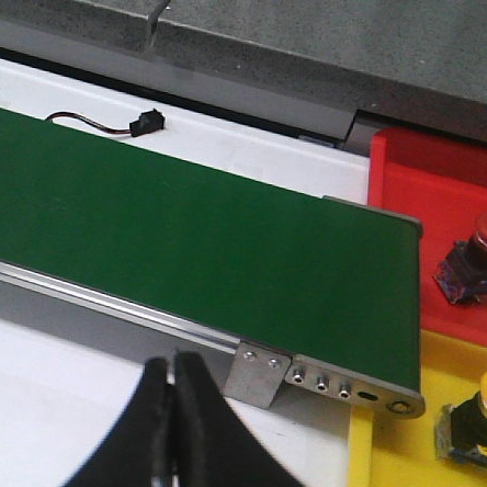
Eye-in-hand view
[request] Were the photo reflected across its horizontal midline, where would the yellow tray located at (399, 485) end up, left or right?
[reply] right
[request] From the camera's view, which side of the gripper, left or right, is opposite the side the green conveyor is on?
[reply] left
